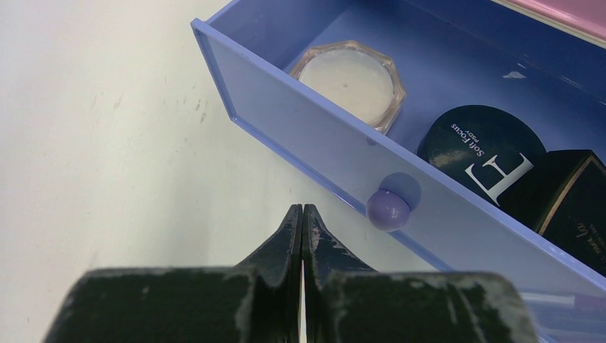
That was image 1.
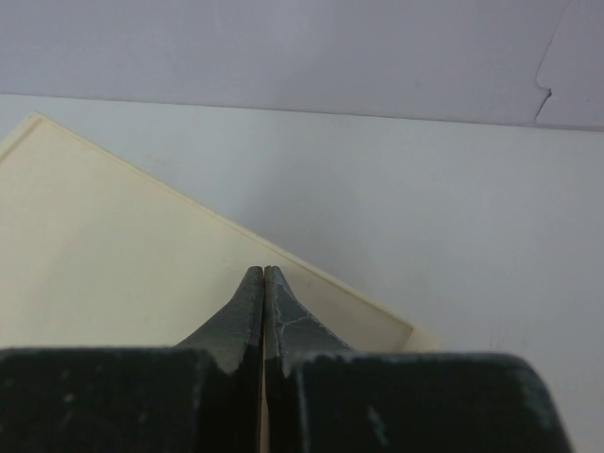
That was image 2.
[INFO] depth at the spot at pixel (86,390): 3.1 centimetres
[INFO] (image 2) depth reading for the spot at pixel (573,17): 35.3 centimetres
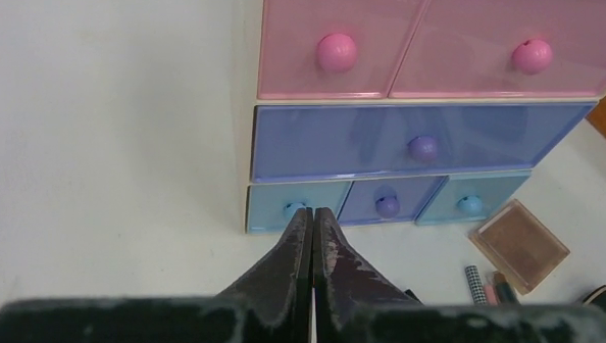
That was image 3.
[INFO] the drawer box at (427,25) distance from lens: 21.2 centimetres
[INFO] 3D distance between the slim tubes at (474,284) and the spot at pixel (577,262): 11.2 centimetres
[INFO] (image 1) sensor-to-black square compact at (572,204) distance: 13.1 centimetres
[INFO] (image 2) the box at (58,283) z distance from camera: 16.5 centimetres
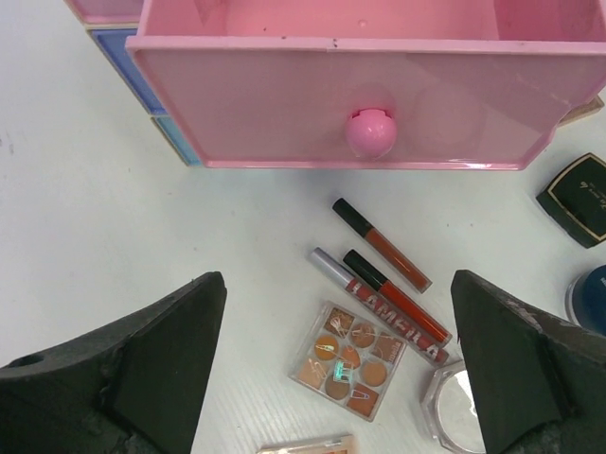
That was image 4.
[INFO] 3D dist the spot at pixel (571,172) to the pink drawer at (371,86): 28.5 centimetres
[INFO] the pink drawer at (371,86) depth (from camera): 13.4 centimetres
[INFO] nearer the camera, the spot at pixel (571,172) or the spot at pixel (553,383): the spot at pixel (553,383)
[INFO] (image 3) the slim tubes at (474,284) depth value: 36.7 centimetres
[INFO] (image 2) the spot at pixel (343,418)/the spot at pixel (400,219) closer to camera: the spot at pixel (343,418)
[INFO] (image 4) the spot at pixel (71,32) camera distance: 44.2 centimetres
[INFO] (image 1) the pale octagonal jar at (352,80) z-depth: 18.6 centimetres
